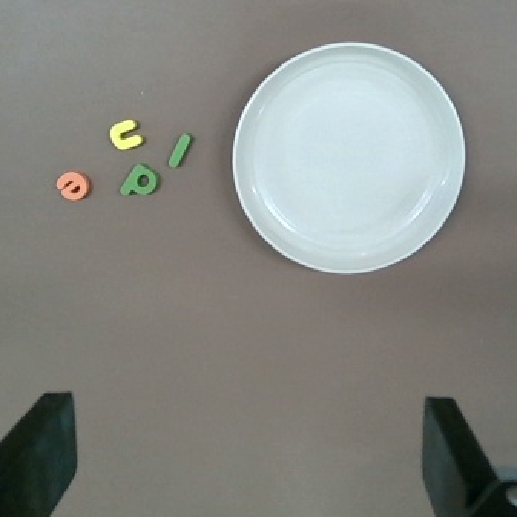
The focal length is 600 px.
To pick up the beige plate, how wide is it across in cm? 19.9
